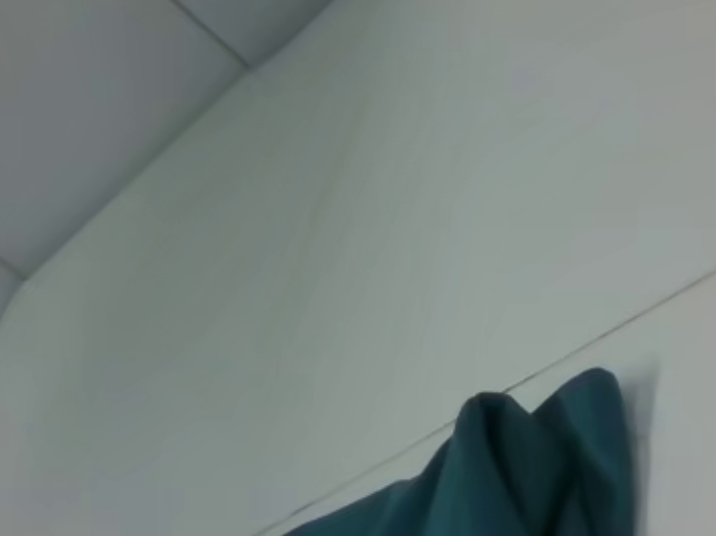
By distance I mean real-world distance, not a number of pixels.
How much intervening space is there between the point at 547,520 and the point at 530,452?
0.025 metres

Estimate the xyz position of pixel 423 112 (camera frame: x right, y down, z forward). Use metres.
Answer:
(0.037, -0.089, 0.712)

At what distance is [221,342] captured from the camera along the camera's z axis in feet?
2.395

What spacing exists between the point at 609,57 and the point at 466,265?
0.118 meters

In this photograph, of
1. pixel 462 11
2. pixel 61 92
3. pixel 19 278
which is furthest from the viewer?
pixel 19 278

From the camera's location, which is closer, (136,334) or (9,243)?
(136,334)

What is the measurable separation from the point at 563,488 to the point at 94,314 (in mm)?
680

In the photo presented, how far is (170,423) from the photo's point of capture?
0.714 metres

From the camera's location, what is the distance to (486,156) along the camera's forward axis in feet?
2.010

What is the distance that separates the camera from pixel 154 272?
938 millimetres

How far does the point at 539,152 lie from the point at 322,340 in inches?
5.65

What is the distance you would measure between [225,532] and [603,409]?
239mm

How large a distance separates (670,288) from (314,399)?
207 mm

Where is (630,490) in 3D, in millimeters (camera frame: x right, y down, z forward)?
(81, 67, 372)

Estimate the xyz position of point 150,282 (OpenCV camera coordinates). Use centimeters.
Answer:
(-15.7, 1.0, 92.3)

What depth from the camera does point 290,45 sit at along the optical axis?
104.6 centimetres

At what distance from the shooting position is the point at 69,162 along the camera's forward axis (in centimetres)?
117.3

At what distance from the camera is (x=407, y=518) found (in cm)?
43.2

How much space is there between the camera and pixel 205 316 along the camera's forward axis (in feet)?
2.571

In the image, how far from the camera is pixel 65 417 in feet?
2.892

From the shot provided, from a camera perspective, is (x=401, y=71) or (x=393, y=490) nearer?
(x=393, y=490)

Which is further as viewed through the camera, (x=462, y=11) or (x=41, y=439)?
(x=41, y=439)

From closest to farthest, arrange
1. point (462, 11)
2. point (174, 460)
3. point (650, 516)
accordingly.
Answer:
point (650, 516), point (174, 460), point (462, 11)
